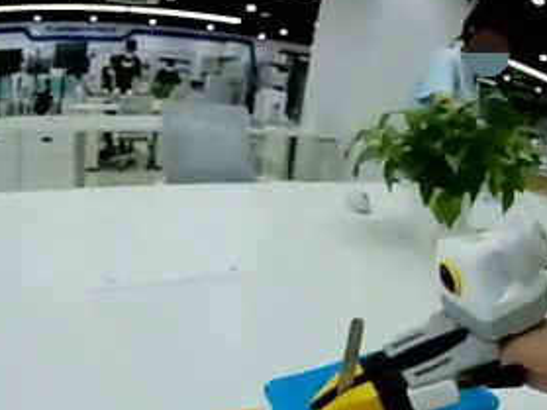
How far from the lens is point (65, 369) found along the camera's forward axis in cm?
38.0

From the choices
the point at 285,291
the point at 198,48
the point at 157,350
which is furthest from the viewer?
the point at 198,48

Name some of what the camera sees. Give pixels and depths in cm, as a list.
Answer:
- potted plant [453,148]: 72.5 cm

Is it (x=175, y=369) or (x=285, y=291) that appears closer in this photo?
(x=175, y=369)

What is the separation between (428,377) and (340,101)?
3.46 meters

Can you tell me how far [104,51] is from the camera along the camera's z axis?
511.4cm

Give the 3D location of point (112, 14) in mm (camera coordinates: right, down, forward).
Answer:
(-2448, -2617, 5146)

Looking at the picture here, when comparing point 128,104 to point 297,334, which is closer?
point 297,334

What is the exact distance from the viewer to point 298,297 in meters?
0.58

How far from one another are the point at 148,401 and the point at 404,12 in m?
3.56

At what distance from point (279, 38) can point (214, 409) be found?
590.3 cm

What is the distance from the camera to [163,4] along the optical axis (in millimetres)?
5228

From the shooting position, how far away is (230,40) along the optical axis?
5507 mm

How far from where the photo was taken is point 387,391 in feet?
0.80

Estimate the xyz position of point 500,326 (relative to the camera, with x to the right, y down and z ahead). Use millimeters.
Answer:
(143, 80, 228)

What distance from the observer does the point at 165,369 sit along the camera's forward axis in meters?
0.40

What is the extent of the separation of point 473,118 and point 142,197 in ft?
2.64

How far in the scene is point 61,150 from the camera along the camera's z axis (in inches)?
95.46
